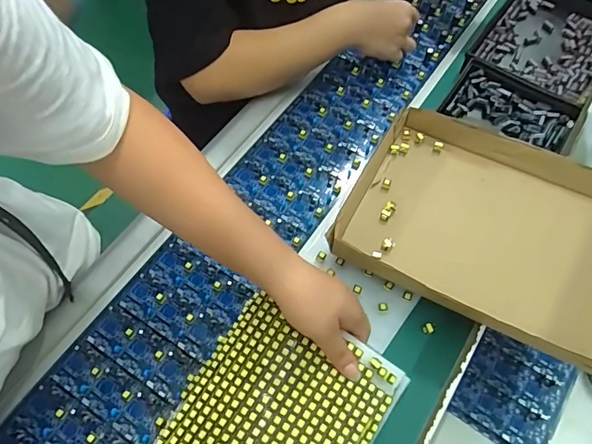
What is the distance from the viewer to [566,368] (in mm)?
562

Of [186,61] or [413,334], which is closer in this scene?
[413,334]

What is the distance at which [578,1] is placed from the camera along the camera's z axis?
71.8 cm

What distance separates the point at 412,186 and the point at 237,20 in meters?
0.307

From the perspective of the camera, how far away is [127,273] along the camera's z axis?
1.728 ft

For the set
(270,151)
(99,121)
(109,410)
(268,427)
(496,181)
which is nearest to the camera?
(99,121)

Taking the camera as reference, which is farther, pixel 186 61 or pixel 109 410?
pixel 186 61

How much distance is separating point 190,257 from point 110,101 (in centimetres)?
23.4

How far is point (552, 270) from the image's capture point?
1.720 ft

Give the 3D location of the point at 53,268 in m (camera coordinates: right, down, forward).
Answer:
(-0.252, 0.049, 0.473)

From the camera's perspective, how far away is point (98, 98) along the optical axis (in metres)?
0.331

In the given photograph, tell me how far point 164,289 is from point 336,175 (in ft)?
0.856

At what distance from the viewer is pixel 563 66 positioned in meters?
0.669

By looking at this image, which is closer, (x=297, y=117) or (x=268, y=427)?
(x=268, y=427)

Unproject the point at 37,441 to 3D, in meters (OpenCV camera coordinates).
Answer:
(-0.252, 0.215, 0.432)

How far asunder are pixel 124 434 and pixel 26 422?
99 mm

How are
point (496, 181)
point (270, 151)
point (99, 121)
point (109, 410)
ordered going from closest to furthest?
point (99, 121) → point (109, 410) → point (496, 181) → point (270, 151)

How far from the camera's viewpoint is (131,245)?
0.526 metres

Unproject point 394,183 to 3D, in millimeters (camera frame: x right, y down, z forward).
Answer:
(114, -44, 535)

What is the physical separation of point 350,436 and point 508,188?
1.104 feet

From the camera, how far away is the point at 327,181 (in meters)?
0.598

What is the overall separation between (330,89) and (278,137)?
0.113 meters

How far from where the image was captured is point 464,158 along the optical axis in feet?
1.807
